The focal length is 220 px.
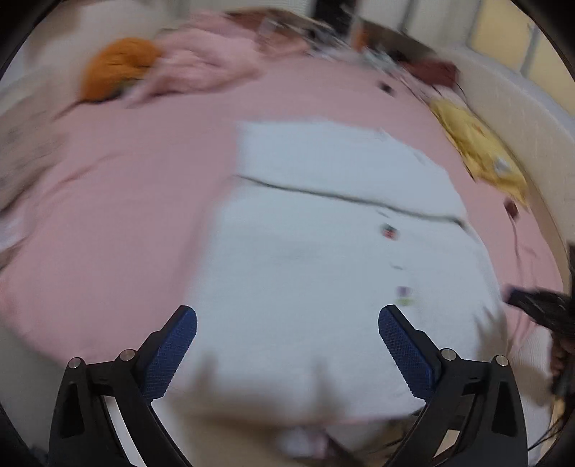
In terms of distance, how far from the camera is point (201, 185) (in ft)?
0.96

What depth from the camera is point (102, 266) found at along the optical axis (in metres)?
0.20

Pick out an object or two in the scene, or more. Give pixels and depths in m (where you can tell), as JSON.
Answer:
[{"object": "white buttoned garment", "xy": [323, 252], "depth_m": 0.258}, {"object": "crumpled pink garment", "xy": [201, 68], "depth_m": 0.463}, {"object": "yellow garment", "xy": [478, 147]}, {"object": "pink bed sheet", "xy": [126, 201], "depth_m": 0.256}]

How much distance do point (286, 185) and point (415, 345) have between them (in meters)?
0.27

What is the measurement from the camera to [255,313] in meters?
0.21

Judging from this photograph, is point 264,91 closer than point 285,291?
No

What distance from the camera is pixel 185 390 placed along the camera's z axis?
0.521 feet

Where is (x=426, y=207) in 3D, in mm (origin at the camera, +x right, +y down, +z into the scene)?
(245, -65, 331)

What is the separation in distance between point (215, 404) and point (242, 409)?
25mm

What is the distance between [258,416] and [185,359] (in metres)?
0.09

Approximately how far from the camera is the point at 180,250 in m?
0.23

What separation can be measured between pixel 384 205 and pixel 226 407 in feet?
1.10

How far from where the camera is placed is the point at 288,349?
196 millimetres

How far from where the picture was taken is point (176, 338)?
8.4 centimetres

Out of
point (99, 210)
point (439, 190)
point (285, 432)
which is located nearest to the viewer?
point (285, 432)

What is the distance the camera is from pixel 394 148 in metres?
0.42

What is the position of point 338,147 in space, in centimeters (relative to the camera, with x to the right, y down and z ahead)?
(9.6, -18.2, 38.2)

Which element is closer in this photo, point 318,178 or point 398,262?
point 398,262
